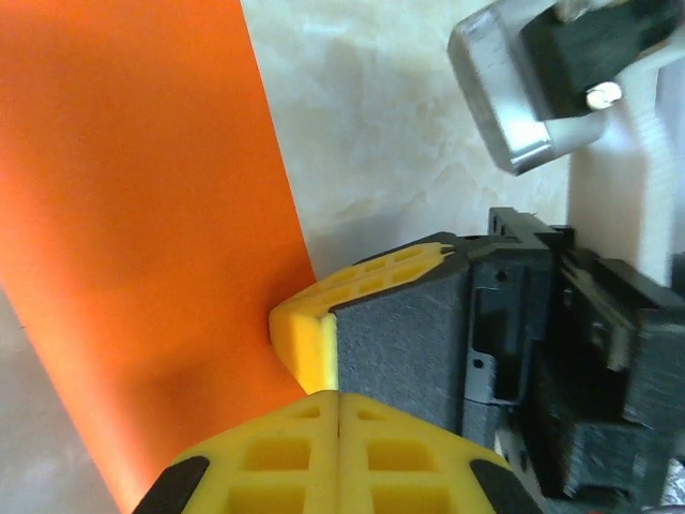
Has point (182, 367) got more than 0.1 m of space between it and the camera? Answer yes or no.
Yes
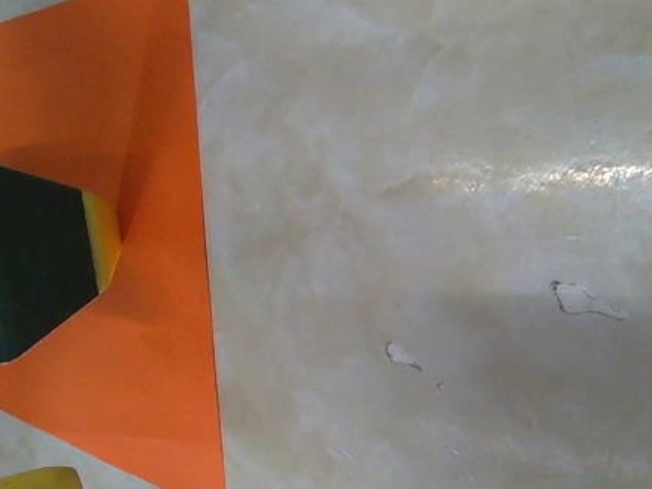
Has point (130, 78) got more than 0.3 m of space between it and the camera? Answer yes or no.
No
